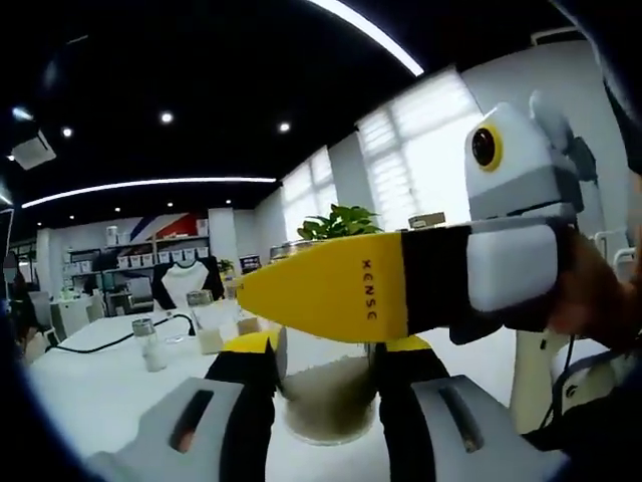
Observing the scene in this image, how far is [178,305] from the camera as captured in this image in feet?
3.029

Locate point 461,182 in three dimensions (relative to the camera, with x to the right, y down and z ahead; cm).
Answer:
(142.2, -60.3, 183.8)

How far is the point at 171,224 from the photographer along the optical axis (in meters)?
4.231

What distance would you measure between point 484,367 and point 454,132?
2.420 metres

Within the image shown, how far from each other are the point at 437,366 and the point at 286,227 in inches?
185.10

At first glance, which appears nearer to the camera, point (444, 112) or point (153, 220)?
point (444, 112)

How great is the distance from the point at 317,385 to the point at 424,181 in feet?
8.193

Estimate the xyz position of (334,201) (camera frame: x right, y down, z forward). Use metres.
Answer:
(0.117, -0.615, 3.372)

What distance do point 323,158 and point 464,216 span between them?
2.494m

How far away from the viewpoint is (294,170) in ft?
13.821

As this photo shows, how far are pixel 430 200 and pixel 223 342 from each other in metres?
2.375

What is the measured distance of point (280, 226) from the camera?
486.4 centimetres

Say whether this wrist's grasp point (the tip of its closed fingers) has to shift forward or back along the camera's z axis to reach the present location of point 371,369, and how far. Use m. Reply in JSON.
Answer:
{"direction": "back", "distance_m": 0.043}

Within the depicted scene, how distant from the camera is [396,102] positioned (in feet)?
7.361

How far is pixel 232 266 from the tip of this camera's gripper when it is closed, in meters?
3.359

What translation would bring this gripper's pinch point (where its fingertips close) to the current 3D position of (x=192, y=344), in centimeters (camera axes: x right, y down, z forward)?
(-30.7, 19.1, 24.0)

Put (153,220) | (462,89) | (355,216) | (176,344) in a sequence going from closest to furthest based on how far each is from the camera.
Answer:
(176,344)
(355,216)
(462,89)
(153,220)

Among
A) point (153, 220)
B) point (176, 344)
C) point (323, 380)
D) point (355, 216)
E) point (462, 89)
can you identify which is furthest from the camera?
point (153, 220)

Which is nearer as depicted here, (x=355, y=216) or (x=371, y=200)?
(x=355, y=216)

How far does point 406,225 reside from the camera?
8.014ft

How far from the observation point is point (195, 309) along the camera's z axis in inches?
12.59

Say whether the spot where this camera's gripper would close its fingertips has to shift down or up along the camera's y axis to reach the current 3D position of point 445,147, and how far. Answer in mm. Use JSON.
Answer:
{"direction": "up", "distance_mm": 1068}

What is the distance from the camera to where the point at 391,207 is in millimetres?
2583

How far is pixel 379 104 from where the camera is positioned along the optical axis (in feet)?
8.011

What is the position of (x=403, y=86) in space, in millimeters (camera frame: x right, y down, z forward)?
(1002, -1996, 2094)

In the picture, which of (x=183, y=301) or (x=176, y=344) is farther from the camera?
(x=183, y=301)

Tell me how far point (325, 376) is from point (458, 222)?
2.338 m
